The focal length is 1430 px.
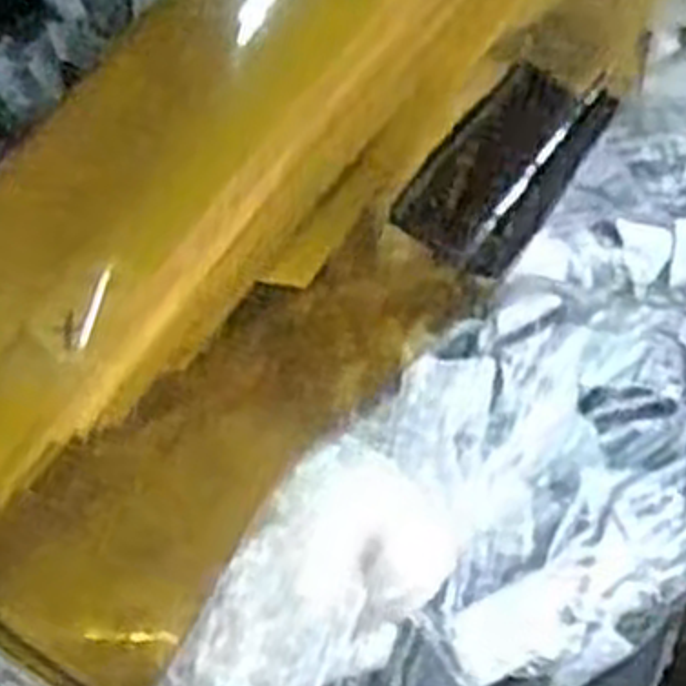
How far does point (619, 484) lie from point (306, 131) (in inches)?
5.16

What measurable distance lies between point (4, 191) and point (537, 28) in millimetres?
187

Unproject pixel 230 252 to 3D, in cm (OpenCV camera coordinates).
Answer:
(-3.1, -2.5, 38.9)

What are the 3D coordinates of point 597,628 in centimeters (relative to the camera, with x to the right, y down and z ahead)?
(6.2, 7.0, 35.2)

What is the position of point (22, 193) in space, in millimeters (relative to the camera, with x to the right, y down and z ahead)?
(-89, -41, 395)

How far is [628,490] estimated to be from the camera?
35.3cm

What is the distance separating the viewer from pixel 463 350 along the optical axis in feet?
1.207

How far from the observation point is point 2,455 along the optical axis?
0.368 m

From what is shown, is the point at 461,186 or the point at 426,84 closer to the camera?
the point at 461,186

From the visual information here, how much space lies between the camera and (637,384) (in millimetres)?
354

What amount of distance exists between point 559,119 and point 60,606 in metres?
0.187

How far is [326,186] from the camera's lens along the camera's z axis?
16.00 inches

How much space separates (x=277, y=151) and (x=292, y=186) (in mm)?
11

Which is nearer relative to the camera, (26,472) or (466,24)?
(26,472)

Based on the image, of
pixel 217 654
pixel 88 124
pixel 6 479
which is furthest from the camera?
pixel 88 124

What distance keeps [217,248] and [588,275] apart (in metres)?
0.114

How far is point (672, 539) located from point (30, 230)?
0.187m

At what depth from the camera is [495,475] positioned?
1.141 ft

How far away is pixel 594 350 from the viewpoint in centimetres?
36.7

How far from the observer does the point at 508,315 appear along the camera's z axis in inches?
14.72

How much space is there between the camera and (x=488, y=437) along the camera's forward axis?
353 millimetres

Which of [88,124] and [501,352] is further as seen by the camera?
[88,124]

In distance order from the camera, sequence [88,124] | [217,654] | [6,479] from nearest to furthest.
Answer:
[217,654], [6,479], [88,124]
